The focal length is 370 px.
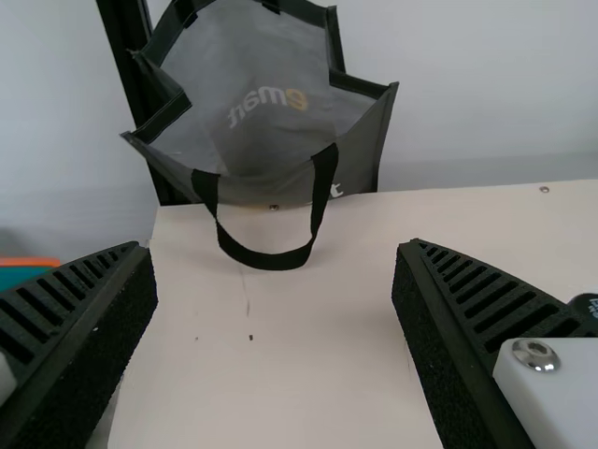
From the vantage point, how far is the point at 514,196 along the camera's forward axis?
57.5cm

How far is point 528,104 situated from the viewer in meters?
0.708

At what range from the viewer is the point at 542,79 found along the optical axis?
2.216ft

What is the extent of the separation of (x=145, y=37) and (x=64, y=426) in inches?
16.28

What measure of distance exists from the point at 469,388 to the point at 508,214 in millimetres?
556

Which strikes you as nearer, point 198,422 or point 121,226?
point 198,422

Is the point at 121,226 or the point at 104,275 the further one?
the point at 121,226

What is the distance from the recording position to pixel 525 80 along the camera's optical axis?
67.2cm

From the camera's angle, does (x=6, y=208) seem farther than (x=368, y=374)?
Yes

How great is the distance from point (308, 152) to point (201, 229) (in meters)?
0.262

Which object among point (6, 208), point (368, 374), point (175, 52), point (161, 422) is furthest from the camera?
point (6, 208)

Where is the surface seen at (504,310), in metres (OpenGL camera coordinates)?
(0.047, -0.021, -0.082)

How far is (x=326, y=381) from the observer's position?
1.188ft

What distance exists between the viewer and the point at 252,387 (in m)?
0.356

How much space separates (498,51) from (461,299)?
691 mm

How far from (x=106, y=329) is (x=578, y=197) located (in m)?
0.697

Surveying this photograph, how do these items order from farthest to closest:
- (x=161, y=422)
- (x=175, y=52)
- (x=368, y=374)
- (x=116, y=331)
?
(x=175, y=52) > (x=368, y=374) > (x=161, y=422) > (x=116, y=331)

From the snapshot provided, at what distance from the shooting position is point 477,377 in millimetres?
69

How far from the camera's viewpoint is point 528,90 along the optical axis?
2.252ft

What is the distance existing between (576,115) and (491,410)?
0.899 m

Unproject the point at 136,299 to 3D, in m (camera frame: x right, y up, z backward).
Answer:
(-0.047, -0.023, -0.104)

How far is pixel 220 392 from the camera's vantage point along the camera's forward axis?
35.2 centimetres

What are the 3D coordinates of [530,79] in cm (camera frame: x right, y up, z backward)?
(43.0, 26.0, -67.1)
